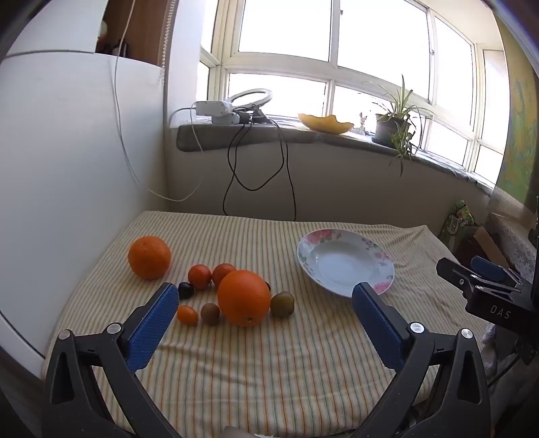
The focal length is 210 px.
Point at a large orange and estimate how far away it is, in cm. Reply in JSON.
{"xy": [244, 297], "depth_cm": 21.4}
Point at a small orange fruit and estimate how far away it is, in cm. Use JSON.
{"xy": [199, 276], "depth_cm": 27.5}
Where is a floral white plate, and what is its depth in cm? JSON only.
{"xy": [339, 259], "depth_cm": 35.6}
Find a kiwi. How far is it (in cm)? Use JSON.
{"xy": [281, 305], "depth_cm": 24.5}
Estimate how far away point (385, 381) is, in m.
0.162
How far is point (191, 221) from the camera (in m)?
0.435
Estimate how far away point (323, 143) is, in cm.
55.5
